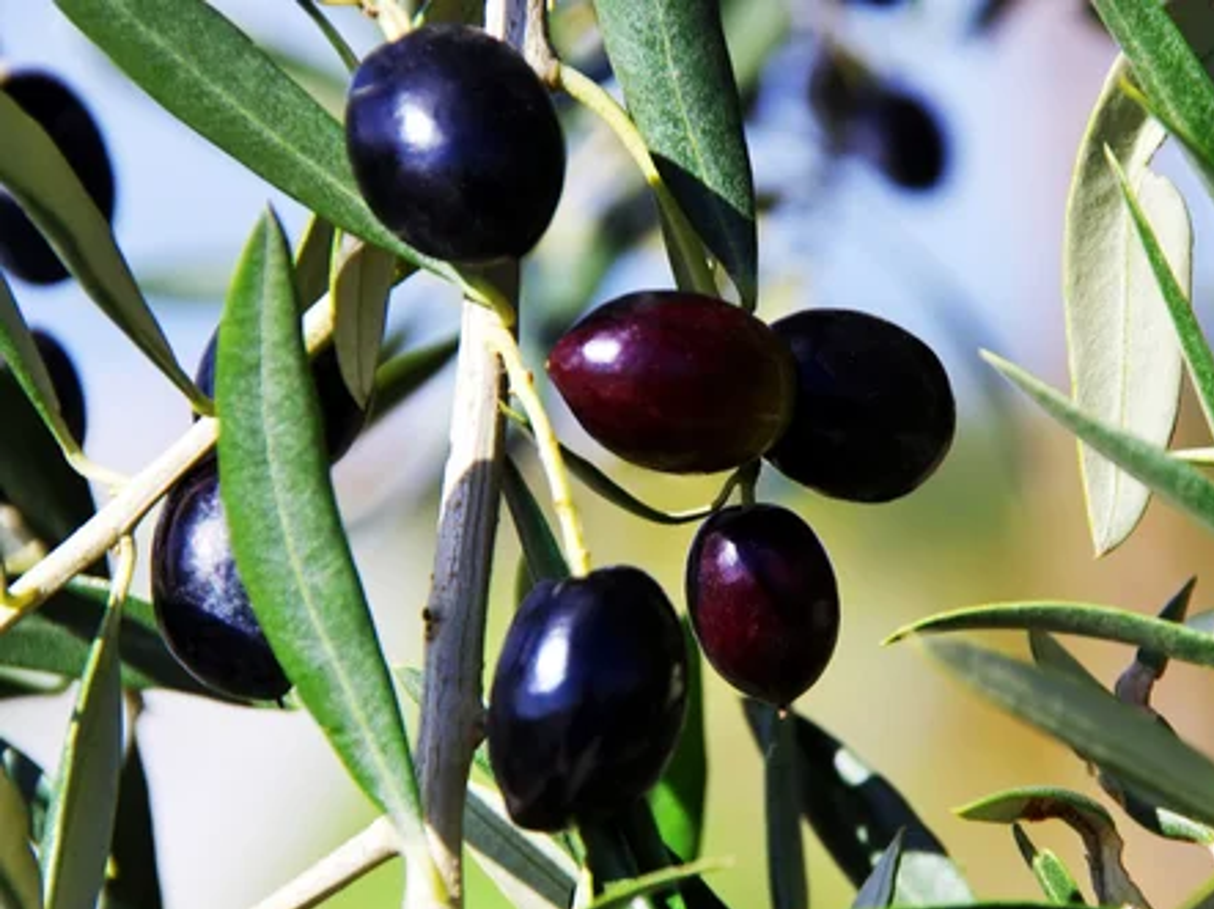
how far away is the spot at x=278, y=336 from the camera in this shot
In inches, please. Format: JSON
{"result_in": 9.3}
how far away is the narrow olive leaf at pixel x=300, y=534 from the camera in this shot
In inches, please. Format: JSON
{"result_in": 9.3}
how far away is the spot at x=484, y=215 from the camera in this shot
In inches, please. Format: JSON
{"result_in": 9.5}
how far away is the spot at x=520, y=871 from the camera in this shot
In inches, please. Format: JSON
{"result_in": 11.2}
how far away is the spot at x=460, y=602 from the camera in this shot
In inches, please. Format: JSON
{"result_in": 9.5}
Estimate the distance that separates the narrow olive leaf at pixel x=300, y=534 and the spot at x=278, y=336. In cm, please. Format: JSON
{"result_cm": 1.6}
